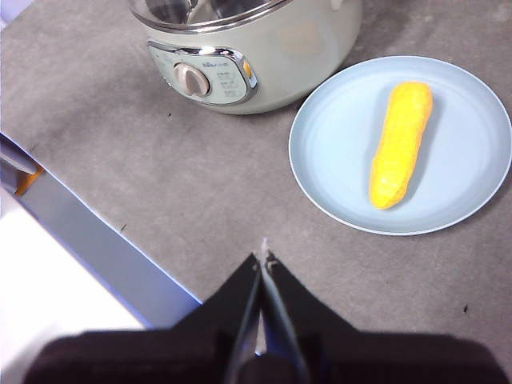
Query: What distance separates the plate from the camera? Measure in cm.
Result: Approximately 37.0 cm.
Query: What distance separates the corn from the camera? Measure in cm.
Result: Approximately 32.5 cm.
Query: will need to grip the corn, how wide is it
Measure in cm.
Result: Approximately 3.5 cm.
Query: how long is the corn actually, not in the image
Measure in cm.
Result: Approximately 12.7 cm.
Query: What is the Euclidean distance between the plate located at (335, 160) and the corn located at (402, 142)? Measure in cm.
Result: Approximately 6.9 cm.
